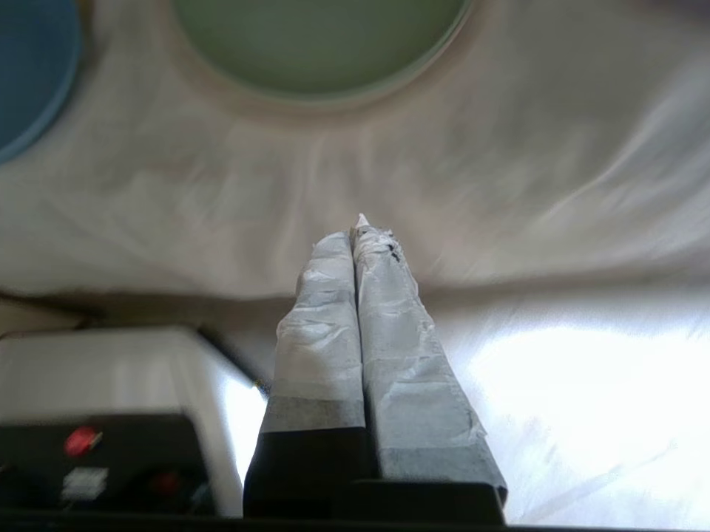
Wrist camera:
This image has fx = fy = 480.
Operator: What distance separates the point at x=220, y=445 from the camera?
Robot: 49 cm
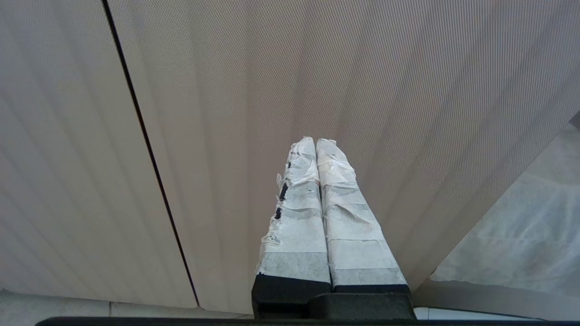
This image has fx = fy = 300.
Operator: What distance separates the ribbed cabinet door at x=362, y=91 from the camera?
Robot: 26 cm
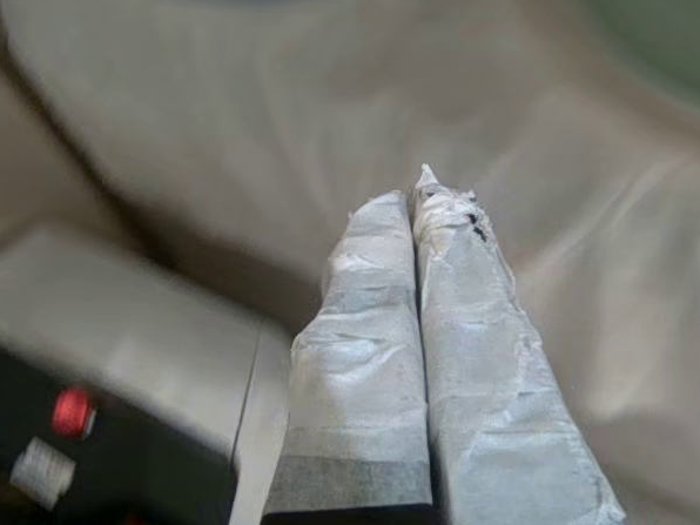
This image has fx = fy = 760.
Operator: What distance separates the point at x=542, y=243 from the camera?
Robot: 35 cm
